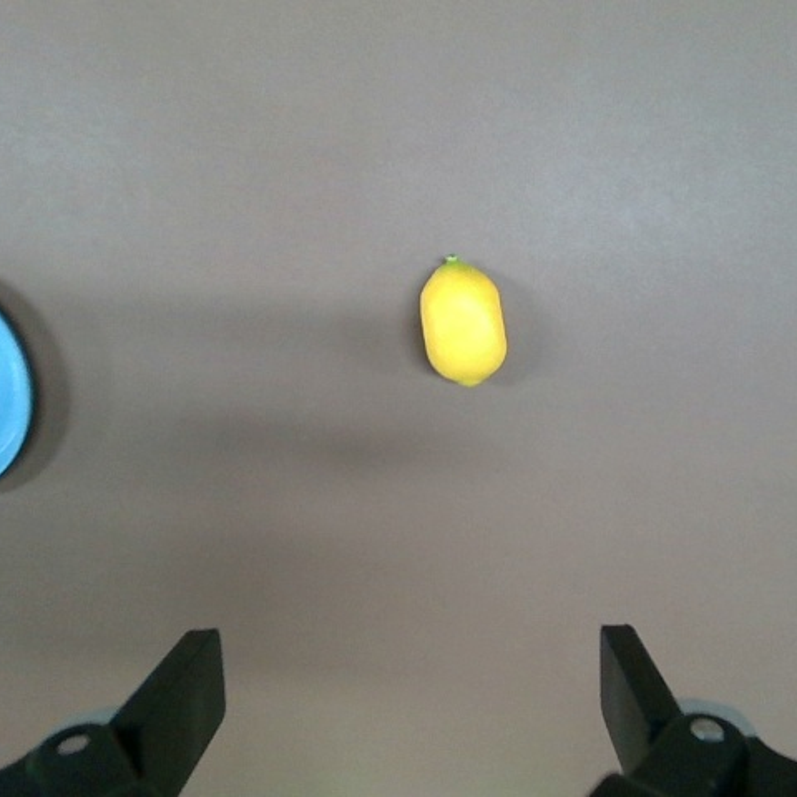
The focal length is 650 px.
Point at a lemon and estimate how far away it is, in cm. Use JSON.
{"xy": [460, 308], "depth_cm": 43.3}
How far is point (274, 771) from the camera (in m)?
0.596
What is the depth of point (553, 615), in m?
0.545
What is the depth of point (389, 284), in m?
0.487
